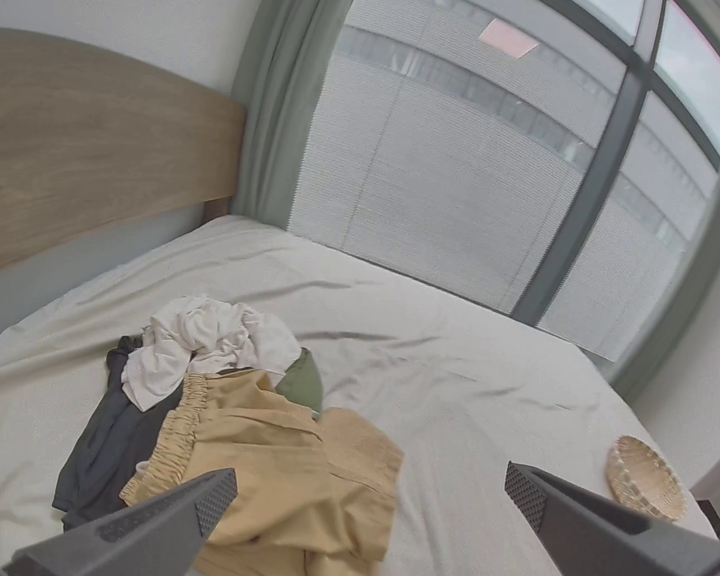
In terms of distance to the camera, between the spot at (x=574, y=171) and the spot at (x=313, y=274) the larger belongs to the spot at (x=574, y=171).
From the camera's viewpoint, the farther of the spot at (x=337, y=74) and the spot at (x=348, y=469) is the spot at (x=337, y=74).
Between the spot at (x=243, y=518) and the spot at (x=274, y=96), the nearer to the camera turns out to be the spot at (x=243, y=518).
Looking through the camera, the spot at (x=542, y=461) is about 48.0cm away.
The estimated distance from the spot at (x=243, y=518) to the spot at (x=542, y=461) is 60.5cm.
